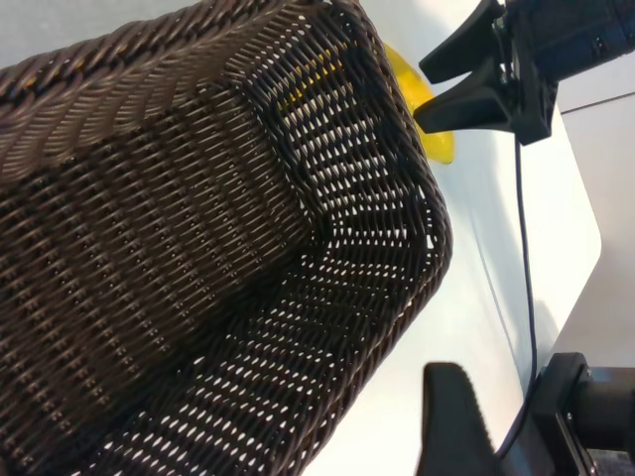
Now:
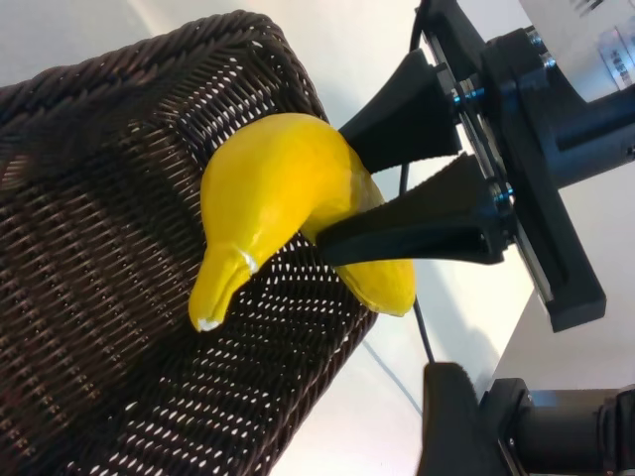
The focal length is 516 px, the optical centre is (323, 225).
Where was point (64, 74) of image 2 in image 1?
[142, 29]
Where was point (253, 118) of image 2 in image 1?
[320, 78]
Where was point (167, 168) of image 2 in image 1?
[233, 129]
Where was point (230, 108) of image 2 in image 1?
[297, 68]
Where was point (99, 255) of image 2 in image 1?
[169, 214]
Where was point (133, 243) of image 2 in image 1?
[200, 203]
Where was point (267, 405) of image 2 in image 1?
[331, 364]
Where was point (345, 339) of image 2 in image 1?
[409, 304]
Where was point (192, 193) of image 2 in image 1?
[257, 155]
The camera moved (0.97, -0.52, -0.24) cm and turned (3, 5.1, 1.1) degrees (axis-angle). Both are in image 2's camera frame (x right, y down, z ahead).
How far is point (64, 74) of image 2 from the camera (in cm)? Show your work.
In image 1: (142, 29)
Lens distortion: small
Corrected for the turn = (142, 29) rotated by (-3, -5.1, -1.1) degrees = (89, 57)
Disparity in x = 89 − 64 = 25 px
Pixels from centre = 89 − 323 = -234 px
Depth = (focal length × move right − pixels from centre × move ahead) / disparity = (516 × 0.97 − (-234) × (-0.24)) / 25 = (500.52 − 56.16) / 25 = 444.36 / 25 = 17.8 cm
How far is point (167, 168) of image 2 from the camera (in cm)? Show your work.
In image 1: (233, 129)
Lens distortion: small
Corrected for the turn = (233, 129) rotated by (-3, -5.1, -1.1) degrees = (184, 157)
Disparity in x = 184 − 167 = 17 px
Pixels from centre = 184 − 323 = -139 px
Depth = (focal length × move right − pixels from centre × move ahead) / disparity = (516 × 0.97 − (-139) × (-0.24)) / 17 = (500.52 − 33.36) / 17 = 467.16 / 17 = 27.5 cm
